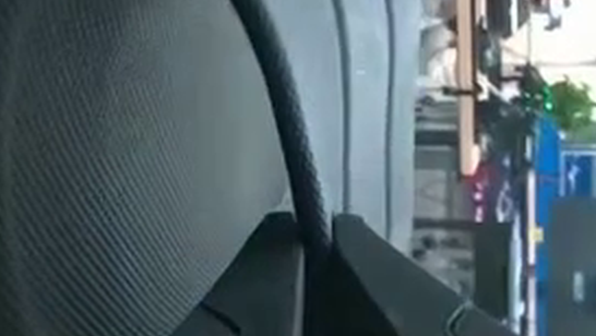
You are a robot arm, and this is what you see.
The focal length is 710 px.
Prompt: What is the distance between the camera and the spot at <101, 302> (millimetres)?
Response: Approximately 123 millimetres.

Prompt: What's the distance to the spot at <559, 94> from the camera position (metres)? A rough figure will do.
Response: That's 2.67 metres.

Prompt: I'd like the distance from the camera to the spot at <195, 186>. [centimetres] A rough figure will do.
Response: The depth is 14 centimetres.

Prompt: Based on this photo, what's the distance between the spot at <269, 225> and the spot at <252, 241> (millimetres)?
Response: Looks like 7 millimetres.

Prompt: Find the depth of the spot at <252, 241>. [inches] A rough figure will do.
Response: Maybe 4 inches.

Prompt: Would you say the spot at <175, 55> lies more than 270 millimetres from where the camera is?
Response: No.

